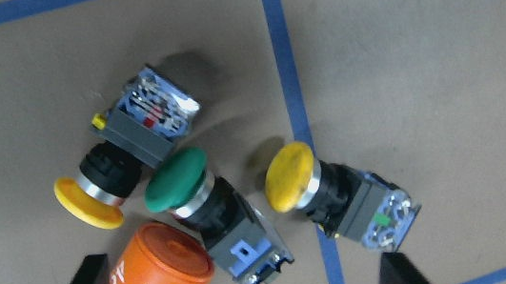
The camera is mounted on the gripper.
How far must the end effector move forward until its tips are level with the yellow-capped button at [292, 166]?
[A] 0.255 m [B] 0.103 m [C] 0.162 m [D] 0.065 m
D
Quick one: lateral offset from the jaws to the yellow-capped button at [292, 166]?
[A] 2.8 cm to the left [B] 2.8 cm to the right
B
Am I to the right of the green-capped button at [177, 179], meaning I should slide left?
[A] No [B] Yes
B
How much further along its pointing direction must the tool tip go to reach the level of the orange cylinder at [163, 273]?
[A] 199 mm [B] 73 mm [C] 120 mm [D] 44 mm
D
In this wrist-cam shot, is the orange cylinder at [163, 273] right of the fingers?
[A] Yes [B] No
B
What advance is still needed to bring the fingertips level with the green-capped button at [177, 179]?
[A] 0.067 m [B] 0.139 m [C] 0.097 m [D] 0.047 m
D
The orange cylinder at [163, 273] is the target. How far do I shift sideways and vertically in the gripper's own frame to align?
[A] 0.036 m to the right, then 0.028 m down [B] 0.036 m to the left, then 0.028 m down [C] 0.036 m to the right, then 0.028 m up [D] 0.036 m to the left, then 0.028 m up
B
